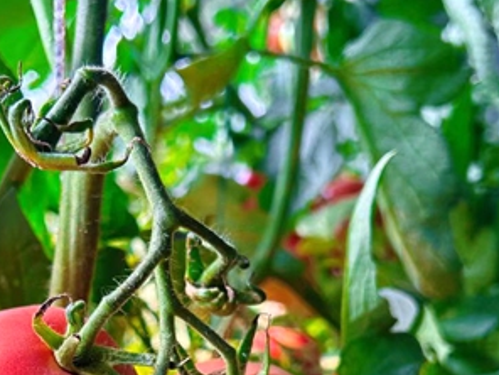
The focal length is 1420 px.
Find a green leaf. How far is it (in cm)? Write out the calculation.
Pixel: (415, 146)
Edges: (388, 21), (435, 294)
Span in the image = sqrt((435 - 388)**2 + (294 - 21)**2) = 277 px
Actual span ~ 13.2 cm
Depth = focal length * actual span / span in the image = 1420 * 13.2 / 277 = 67.7 cm
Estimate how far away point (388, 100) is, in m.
0.680
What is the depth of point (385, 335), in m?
0.570
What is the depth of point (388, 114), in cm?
67.6
